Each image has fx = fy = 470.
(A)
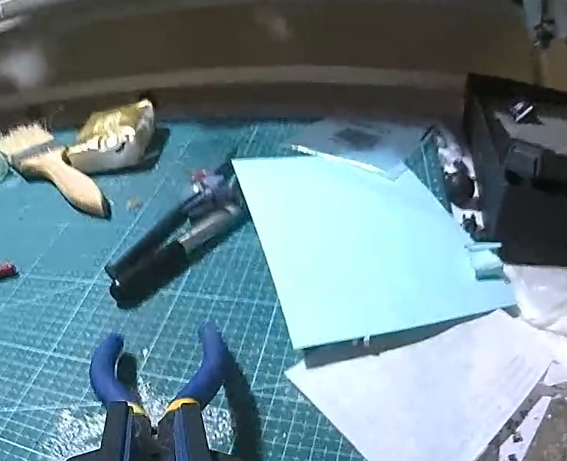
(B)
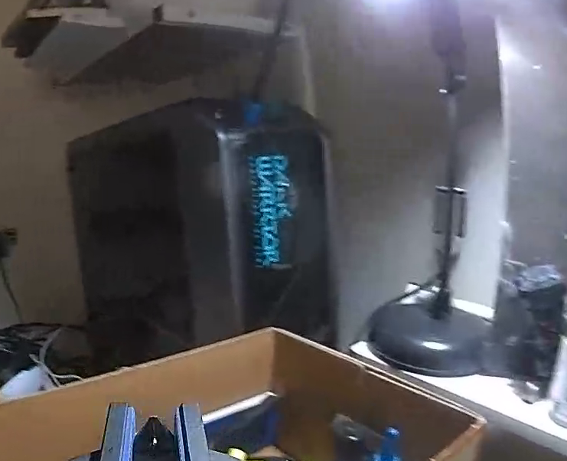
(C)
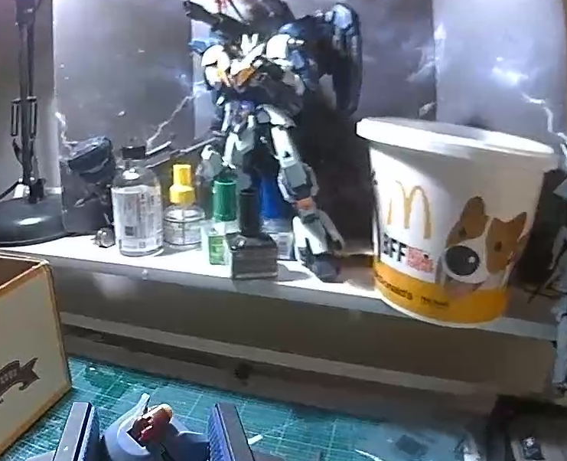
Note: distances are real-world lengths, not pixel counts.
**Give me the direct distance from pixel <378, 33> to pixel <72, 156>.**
358 mm

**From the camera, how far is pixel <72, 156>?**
452 mm

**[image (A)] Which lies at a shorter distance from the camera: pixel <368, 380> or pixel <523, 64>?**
pixel <368, 380>

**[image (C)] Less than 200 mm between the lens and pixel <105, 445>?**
yes

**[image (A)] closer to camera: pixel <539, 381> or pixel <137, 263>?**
pixel <539, 381>

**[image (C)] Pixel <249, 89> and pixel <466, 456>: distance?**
405 mm

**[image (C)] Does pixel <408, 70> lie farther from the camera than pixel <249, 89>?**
yes

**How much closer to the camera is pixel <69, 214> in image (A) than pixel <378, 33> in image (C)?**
196 mm

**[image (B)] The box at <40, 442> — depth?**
348 mm

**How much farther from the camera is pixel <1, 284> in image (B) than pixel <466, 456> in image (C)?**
424 mm

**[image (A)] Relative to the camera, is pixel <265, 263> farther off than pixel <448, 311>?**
yes

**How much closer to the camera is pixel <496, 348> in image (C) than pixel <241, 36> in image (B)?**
134 mm

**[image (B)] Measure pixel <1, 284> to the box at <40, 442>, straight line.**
611 mm

